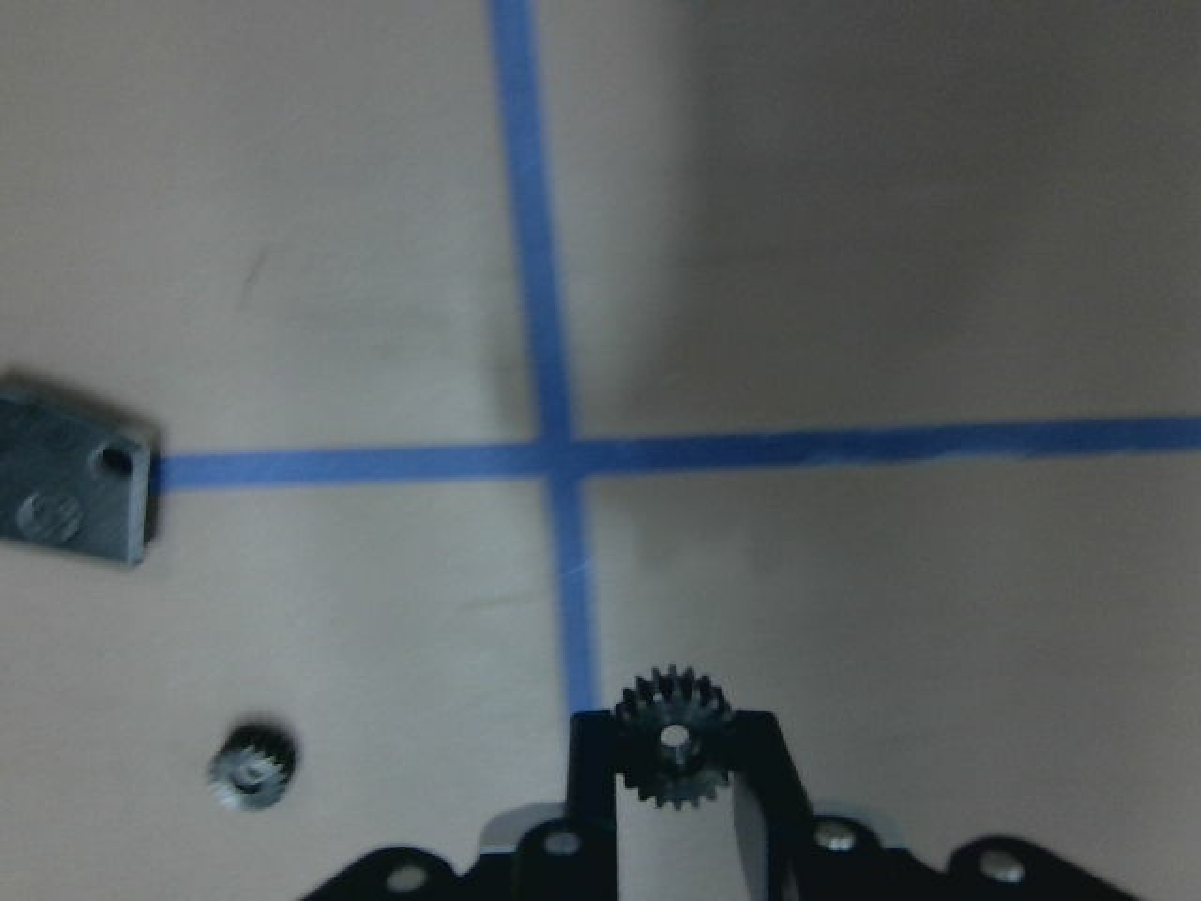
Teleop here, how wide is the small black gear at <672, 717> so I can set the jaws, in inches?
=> Just about 0.7 in.
